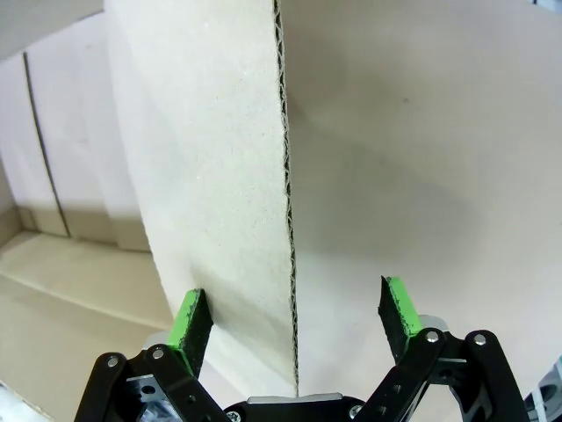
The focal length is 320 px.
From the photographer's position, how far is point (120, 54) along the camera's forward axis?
108mm

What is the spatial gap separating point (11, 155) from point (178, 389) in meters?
0.426

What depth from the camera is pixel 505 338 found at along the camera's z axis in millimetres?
281

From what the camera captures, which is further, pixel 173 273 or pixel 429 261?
pixel 429 261

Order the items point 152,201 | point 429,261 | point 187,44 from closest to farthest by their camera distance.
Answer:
point 187,44, point 152,201, point 429,261

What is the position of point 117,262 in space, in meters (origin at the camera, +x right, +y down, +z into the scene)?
(-0.173, 0.045, 0.304)

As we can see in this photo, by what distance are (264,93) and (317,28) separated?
5.66 inches

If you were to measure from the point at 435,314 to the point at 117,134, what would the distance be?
347 mm

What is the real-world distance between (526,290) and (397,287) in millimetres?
234

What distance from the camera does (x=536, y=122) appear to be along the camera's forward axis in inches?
7.10

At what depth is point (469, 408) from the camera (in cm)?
7.9

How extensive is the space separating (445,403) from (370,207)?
1.080ft

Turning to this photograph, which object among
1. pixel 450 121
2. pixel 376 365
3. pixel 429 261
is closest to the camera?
pixel 450 121

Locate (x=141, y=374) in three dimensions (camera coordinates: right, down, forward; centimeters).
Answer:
(-4.6, 5.1, 8.9)

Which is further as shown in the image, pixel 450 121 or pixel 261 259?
pixel 450 121

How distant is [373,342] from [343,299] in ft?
0.233

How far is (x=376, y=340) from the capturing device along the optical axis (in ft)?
1.034

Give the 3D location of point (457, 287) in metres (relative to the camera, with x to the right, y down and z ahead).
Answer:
(0.164, 0.064, 0.264)

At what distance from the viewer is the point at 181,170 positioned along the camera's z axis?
0.387ft

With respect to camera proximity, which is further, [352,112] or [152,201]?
[352,112]

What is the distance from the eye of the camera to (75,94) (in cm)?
25.0

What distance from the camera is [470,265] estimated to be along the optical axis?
251 millimetres

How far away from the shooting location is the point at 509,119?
18.7cm
